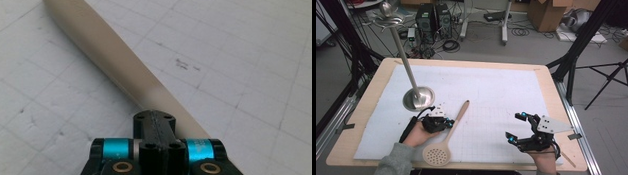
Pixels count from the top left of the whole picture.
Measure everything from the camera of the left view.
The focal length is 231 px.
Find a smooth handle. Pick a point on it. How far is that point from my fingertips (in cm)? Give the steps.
Where the fingertips would meet: pixel (149, 134), depth ≈ 11.4 cm
Smooth handle: pixel (117, 56), depth ≈ 11.7 cm
Forward = object depth - fingertip depth = 11.7 - 11.4 = 0.3 cm
Right of the fingertips ≈ -1.6 cm
Down from the fingertips ≈ -3.9 cm
Distance = sqrt(forward^2 + right^2 + down^2) = sqrt(0.3^2 + (-1.6)^2 + (-3.9)^2) = 4.2 cm
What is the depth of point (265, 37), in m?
0.160
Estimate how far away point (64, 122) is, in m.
0.116
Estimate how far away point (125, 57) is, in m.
0.118
